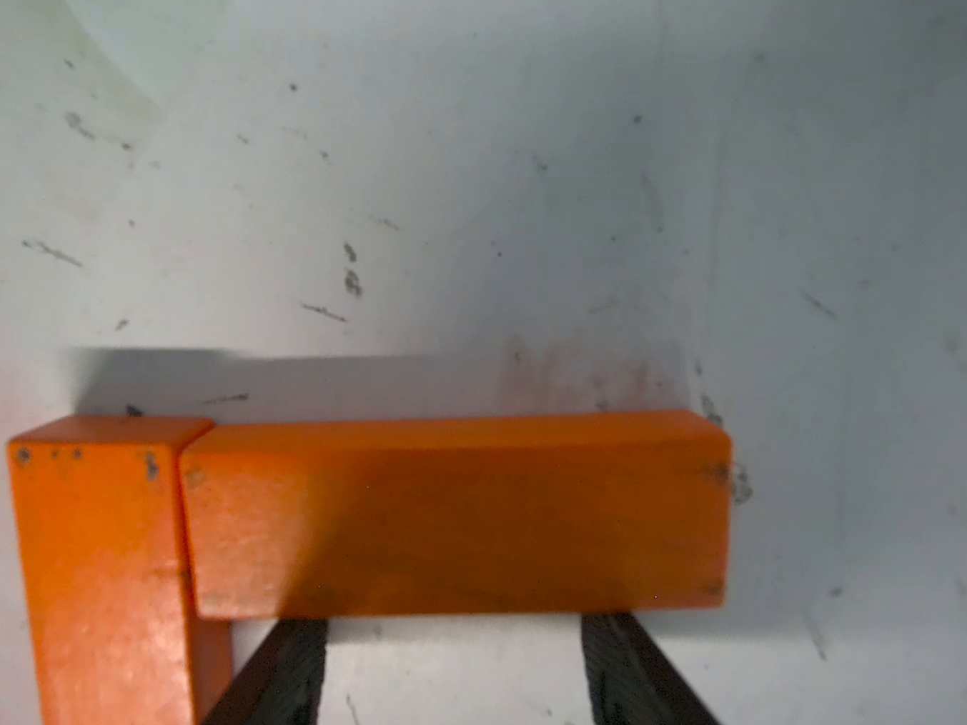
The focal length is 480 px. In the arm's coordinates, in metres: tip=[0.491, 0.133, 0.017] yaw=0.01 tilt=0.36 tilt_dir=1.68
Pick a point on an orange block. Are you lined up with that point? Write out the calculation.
Orange block: at (569, 511)
Where the gripper would land: (443, 607)
Gap right in the picture ~ 0.021 m
Gap up in the picture ~ 0.027 m
Picture right, in the arm's axes = (cos(yaw), sin(yaw)) = (cos(0.01), sin(0.01)) = (1.000, 0.010)
Picture up, in the arm's axes = (-sin(yaw), cos(yaw)) = (-0.010, 1.000)
Move = gap right * picture right + gap up * picture up = 0.021 * (1.000, 0.010) + 0.027 * (-0.010, 1.000) = (0.021, 0.027) m
Target = tip + move = (0.491, 0.133) + (0.021, 0.027) = (0.512, 0.160) m
Length of the move = sqrt(0.021**2 + 0.027**2) = 0.034 m
Lined up (within 0.02 m)? 0.034 >= 0.02, so no
